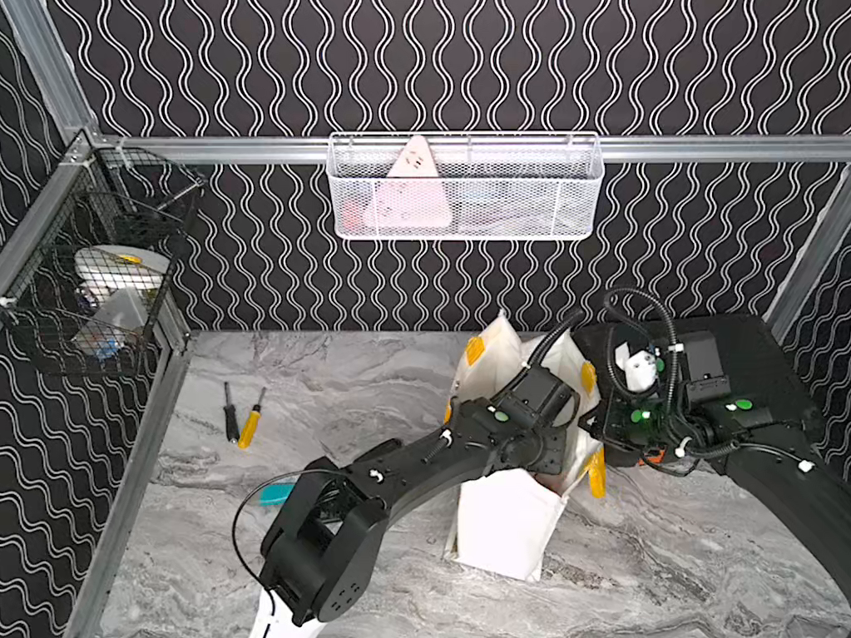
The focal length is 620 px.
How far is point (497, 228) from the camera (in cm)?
92.1
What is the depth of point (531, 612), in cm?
89.0
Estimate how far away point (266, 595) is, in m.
0.59
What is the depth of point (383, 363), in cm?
116.6
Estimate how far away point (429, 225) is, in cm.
91.6
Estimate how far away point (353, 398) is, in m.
1.14
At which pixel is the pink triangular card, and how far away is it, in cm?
(409, 196), 88.1 cm
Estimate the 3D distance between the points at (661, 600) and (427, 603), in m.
0.34
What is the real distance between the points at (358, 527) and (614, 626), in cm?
51.3
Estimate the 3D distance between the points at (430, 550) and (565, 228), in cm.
52.6
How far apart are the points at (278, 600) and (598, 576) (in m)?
0.52
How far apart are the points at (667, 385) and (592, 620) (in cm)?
38.6
